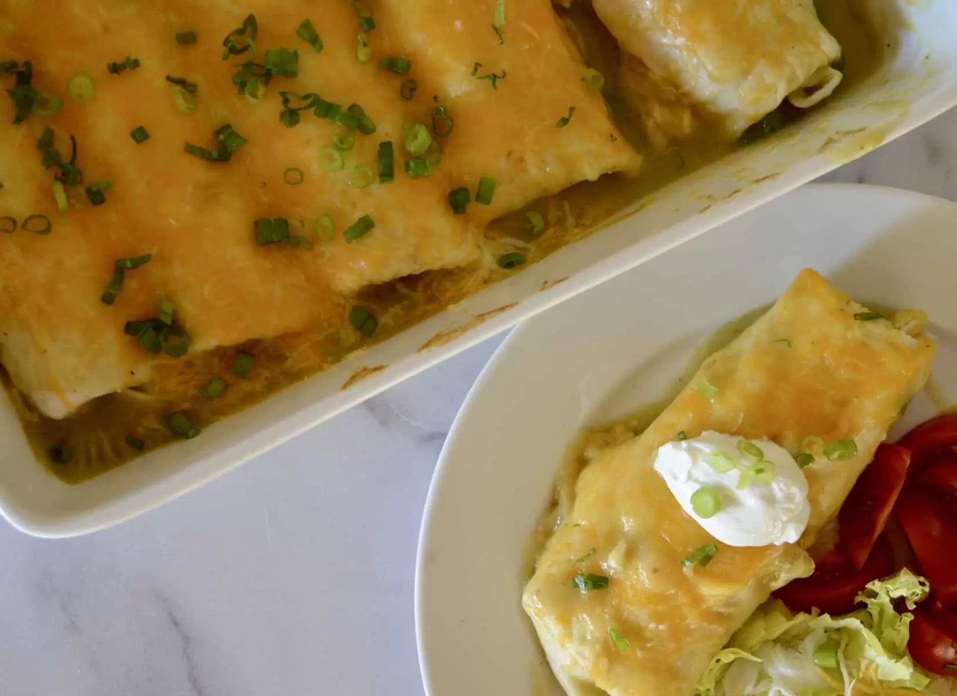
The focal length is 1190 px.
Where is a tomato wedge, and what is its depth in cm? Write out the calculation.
Position in the image: (872, 501)
Opposite edges: (849, 557), (897, 445)
Size in the image = √((897 - 849)² + (557 - 445)²) = 122 px
True size ≈ 4.3 cm
Distance = focal length · true size / size in the image = 1190 · 4.3 / 122 = 41.9 cm
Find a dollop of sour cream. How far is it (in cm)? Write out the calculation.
Position in the image: (737, 488)
Opposite edges: (658, 450), (806, 519)
Size in the image = √((806 - 658)² + (519 - 450)²) = 163 px
True size ≈ 5.3 cm
Distance = focal length · true size / size in the image = 1190 · 5.3 / 163 = 38.7 cm
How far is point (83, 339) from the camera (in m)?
0.333
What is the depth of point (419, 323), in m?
0.368
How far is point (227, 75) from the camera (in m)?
0.347
